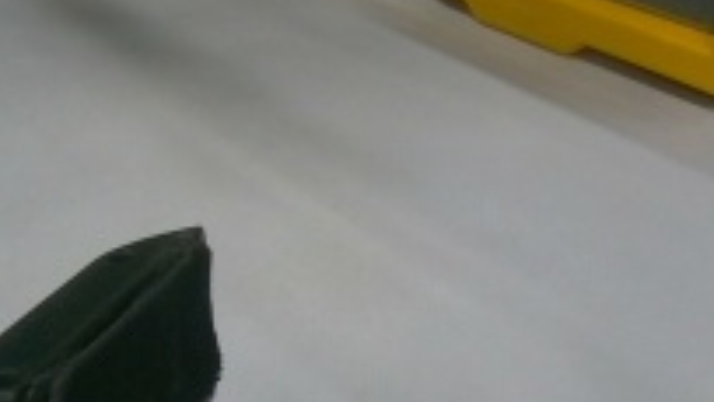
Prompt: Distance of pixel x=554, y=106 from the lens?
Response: Pixel x=554, y=106 sits about 11 inches away.

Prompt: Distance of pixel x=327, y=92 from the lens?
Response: Pixel x=327, y=92 sits about 12 inches away.

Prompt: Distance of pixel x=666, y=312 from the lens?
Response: Pixel x=666, y=312 sits about 8 inches away.

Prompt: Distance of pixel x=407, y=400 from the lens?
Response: Pixel x=407, y=400 sits about 7 inches away.

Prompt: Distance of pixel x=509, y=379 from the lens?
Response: Pixel x=509, y=379 sits about 7 inches away.

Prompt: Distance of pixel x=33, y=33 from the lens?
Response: Pixel x=33, y=33 sits about 14 inches away.

